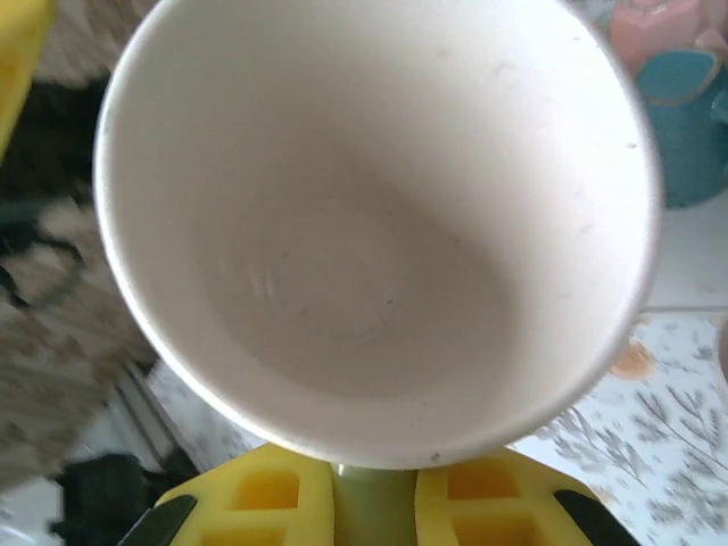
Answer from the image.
For this image, is the camera closer to the spot at pixel [345, 38] or not, when compared with the spot at pixel [572, 411]? True or false? True
What's the distance to the spot at pixel [152, 283] from the camera position? No need to be exact. 7 cm
Report the point-to-point distance between the spot at pixel [189, 254] and the spot at pixel [345, 38]. No need to be exact. 5 cm
I want to know how far the spot at pixel [549, 152] is from the camera. No need to be exact. 8 cm
Could you figure out which of the spot at pixel [189, 254] and the spot at pixel [328, 250] is farther away? The spot at pixel [328, 250]
the depth at the spot at pixel [680, 328]? No need to be exact. 32 cm
